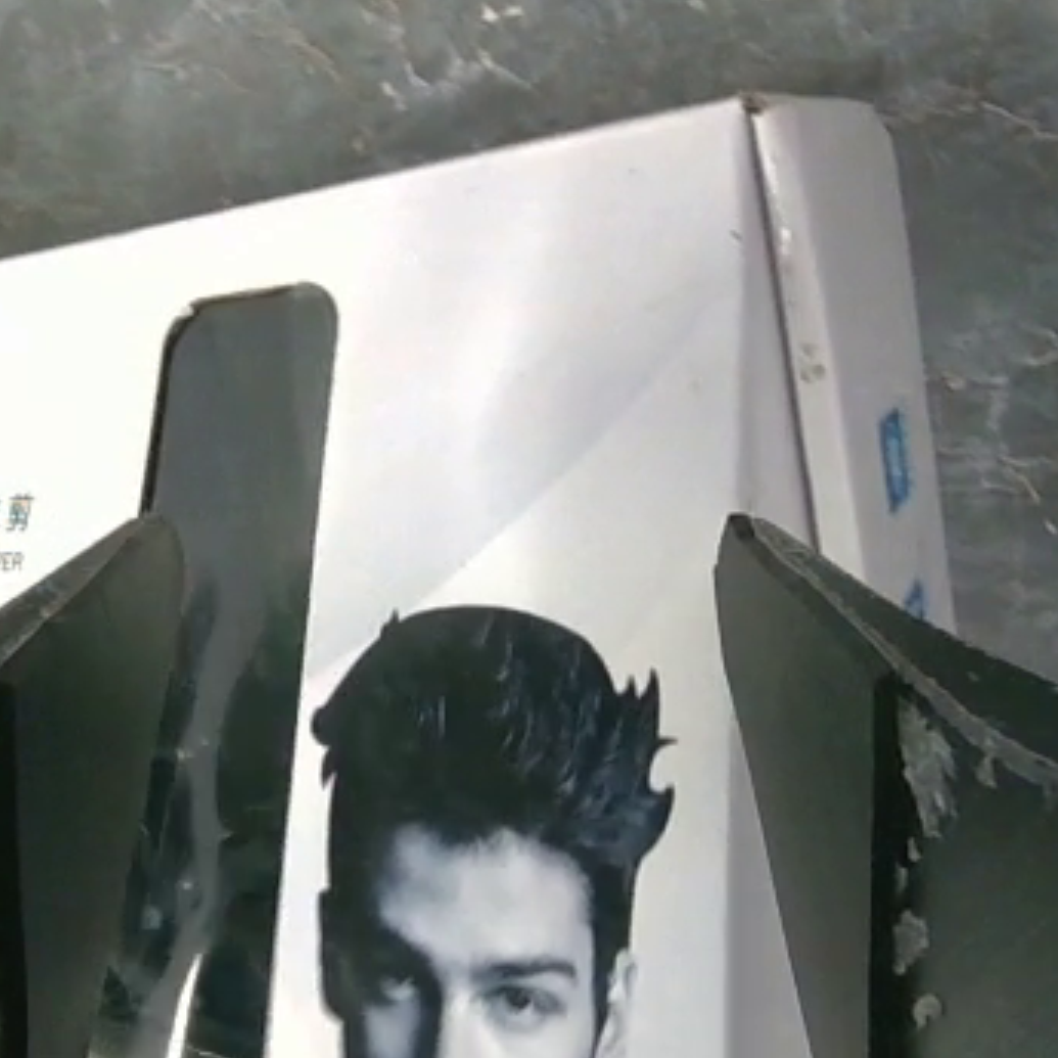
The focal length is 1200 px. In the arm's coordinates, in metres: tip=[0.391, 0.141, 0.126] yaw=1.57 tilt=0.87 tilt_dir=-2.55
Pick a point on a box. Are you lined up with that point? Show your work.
Box: pixel (464, 400)
Where the gripper would land if lowered straight down: (558, 495)
Offset right in the picture ≈ -0.020 m
Offset up in the picture ≈ 0.011 m
Picture right, in the arm's axes = (cos(yaw), sin(yaw)) = (cos(1.57), sin(1.57)) = (0.001, 1.000)
Picture up, in the arm's axes = (-sin(yaw), cos(yaw)) = (-1.000, 0.001)
Move = offset right * picture right + offset up * picture up = -0.020 * (0.001, 1.000) + 0.011 * (-1.000, 0.001) = (-0.011, -0.020) m
Target = tip + move = (0.391, 0.141) + (-0.011, -0.020) = (0.380, 0.121) m
Distance to move = sqrt((-0.011)^2 + (-0.020)^2) = 0.023 m
Lined up (within 0.02 m)? 0.023 >= 0.02, so no
